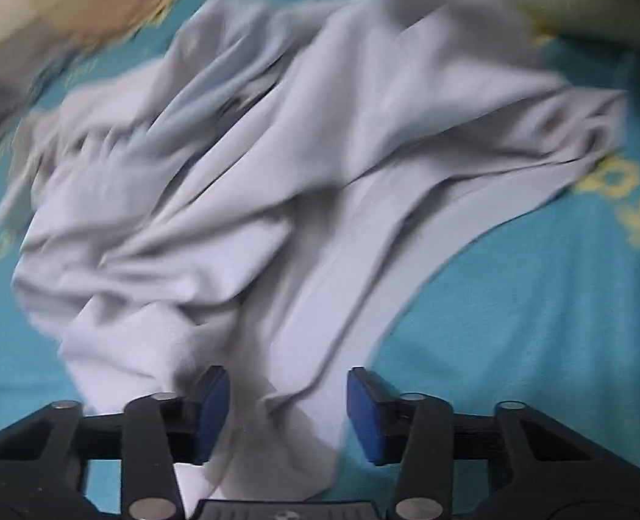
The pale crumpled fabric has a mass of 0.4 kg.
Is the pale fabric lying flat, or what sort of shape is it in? It is in an irregular, crumpled heap with lots of folds and wrinkles.
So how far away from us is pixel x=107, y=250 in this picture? 178 millimeters, roughly.
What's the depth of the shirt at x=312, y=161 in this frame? Close to 183 millimeters.
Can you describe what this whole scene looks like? A crumpled, pale greyish-white piece of fabric lies on a teal cloth that has some yellow patterning. Two dark gripper fingers with blue pads reach in from the bottom edge. The picture is a little blurry.
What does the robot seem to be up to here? It seems to be getting ready to pick up or handle a piece of cloth, perhaps to fold or tidy it.
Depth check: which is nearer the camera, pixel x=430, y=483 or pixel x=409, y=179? Pixel x=430, y=483 is the nearer one.
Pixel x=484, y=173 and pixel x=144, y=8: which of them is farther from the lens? It would be pixel x=144, y=8.
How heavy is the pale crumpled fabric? Its mass is 0.4 kg.
